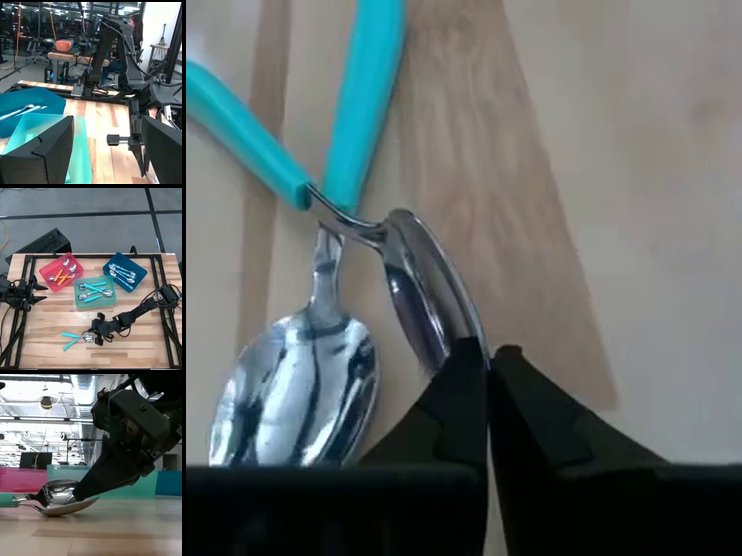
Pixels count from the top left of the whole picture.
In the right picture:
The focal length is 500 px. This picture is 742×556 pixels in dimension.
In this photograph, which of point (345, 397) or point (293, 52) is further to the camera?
point (293, 52)

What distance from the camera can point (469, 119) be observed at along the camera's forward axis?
148mm

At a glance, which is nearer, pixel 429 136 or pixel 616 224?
pixel 616 224

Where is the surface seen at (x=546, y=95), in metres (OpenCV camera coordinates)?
(0.024, -0.054, 0.149)

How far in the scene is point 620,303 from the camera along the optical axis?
0.118m

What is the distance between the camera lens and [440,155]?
144mm

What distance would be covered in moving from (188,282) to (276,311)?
30mm

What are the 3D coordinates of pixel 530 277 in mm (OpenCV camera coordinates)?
(16, 0, 123)

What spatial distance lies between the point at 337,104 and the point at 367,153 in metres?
0.020

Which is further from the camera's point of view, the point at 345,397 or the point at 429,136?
the point at 429,136

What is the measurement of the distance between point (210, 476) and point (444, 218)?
106mm

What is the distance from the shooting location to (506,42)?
0.161m

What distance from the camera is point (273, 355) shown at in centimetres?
11.7

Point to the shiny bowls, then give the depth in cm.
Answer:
(296, 371), 11.6 cm

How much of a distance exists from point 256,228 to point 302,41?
3.15 inches

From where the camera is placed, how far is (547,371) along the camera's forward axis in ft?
0.368

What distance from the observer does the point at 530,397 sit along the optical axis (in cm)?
7.8

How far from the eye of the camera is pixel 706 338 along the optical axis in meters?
0.112
